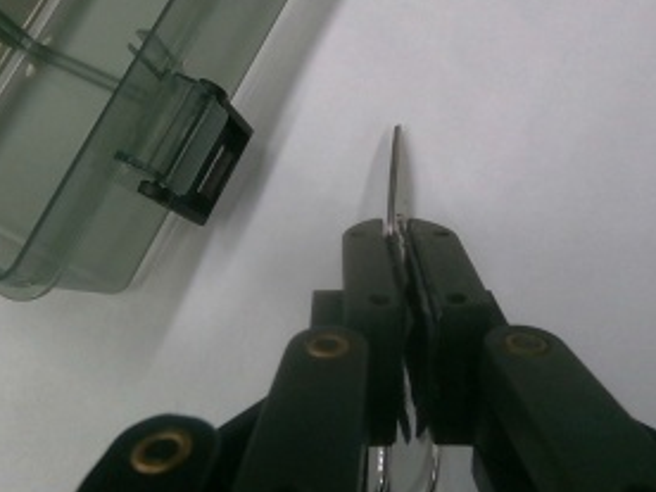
Q: How far is the surface at (93, 79) to the black latch at (200, 165)?
A: about 5.3 cm
Q: Please tell me the depth of the black latch at (200, 165) as seen from the camera.
A: about 11.4 cm
Q: I'm wondering how far the surface at (393, 319) is from the surface at (604, 319).
A: about 7.1 cm
Q: depth of the surface at (393, 319)
A: about 7.8 cm
Q: distance from camera to the surface at (424, 148)?
A: about 13.1 cm
